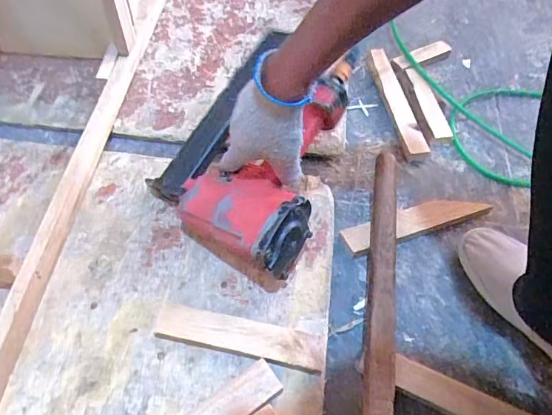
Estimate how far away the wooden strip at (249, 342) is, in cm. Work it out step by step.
Edge pixels: (157, 317), (324, 357)
Real size ~ 19.1 cm
Size in the image = sqrt((324 - 157)**2 + (357 - 317)**2) = 172 px
Focal length ~ 450 px
Depth = focal length * real size / size in the image = 450 * 19.1 / 172 = 50.0 cm
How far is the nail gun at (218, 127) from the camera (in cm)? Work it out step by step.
Edge pixels: (286, 33), (154, 194)
Real size ~ 27.6 cm
Size in the image = sqrt((286 - 154)**2 + (194 - 33)**2) = 208 px
Depth = focal length * real size / size in the image = 450 * 27.6 / 208 = 59.7 cm
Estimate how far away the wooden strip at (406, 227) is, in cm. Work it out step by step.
Edge pixels: (349, 249), (490, 204)
Real size ~ 20.3 cm
Size in the image = sqrt((490 - 349)**2 + (249 - 204)**2) = 148 px
Depth = focal length * real size / size in the image = 450 * 20.3 / 148 = 61.7 cm
